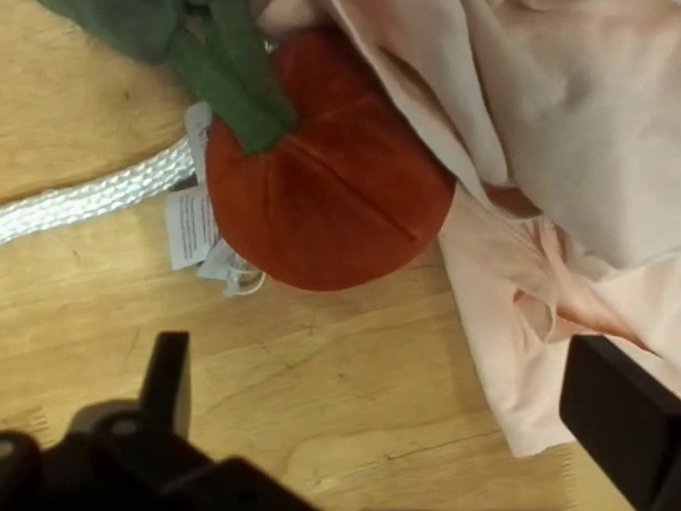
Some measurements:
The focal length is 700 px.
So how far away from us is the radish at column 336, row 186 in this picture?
The distance between the lens and the radish at column 336, row 186 is 19.8 centimeters.
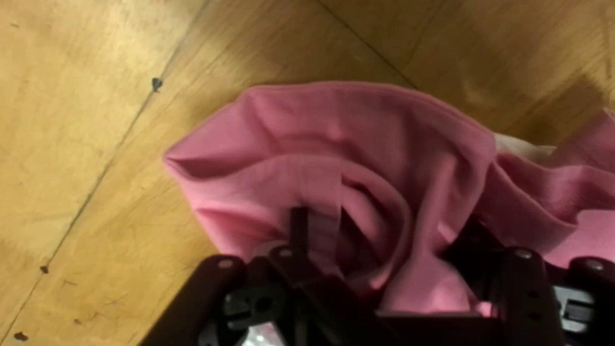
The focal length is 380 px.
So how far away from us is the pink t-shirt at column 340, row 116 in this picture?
The distance between the lens and the pink t-shirt at column 340, row 116 is 15.4 centimeters.
